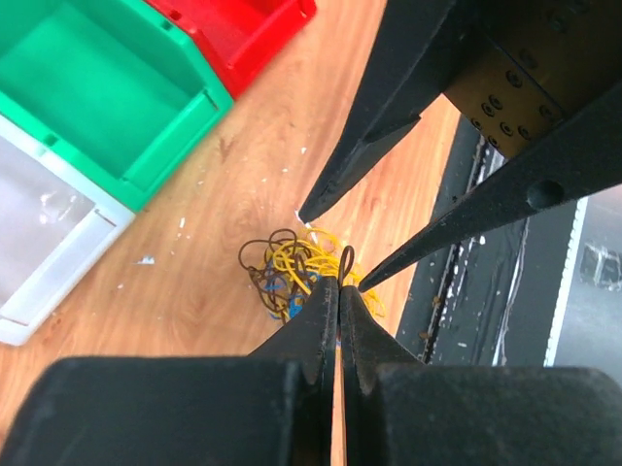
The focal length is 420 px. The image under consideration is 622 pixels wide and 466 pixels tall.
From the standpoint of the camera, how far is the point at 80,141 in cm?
35.9

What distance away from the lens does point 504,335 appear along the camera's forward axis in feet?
1.29

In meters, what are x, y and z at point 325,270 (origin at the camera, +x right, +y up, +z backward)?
(0.013, -0.033, -0.374)

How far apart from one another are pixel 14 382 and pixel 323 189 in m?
0.32

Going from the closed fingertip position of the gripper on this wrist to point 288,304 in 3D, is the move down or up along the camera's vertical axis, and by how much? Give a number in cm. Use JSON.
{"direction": "down", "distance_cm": 4.1}

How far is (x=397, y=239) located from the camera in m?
0.39

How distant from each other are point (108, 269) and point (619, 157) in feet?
1.16

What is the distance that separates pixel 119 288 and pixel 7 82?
0.19 metres

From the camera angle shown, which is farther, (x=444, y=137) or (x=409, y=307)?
(x=444, y=137)

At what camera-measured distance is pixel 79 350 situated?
0.34m

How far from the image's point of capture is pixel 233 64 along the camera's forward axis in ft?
1.13

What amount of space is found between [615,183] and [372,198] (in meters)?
0.31

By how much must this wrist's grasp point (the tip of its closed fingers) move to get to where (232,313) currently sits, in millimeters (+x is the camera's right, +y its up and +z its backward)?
(-76, -48, -212)

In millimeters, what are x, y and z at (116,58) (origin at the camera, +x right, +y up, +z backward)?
(-167, 151, -374)

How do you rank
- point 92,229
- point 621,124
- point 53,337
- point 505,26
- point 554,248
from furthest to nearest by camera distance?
1. point 554,248
2. point 53,337
3. point 92,229
4. point 505,26
5. point 621,124

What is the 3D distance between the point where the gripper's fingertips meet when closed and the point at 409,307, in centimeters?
26.3

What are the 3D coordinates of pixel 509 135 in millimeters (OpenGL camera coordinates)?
(73, 36, -148)

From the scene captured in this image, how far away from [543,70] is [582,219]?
1.285 feet

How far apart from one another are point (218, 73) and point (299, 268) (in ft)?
0.56

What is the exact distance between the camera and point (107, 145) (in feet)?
1.19

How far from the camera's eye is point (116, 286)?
1.145ft

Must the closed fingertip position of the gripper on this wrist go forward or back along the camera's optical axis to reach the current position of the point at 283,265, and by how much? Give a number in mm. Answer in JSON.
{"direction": "forward", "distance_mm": 218}

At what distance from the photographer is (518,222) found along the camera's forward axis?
0.42m

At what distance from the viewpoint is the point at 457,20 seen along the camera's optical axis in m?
0.11

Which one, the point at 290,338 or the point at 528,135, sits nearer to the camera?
the point at 290,338

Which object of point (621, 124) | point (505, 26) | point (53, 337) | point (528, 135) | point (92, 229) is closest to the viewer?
point (621, 124)

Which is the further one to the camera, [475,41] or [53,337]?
[53,337]
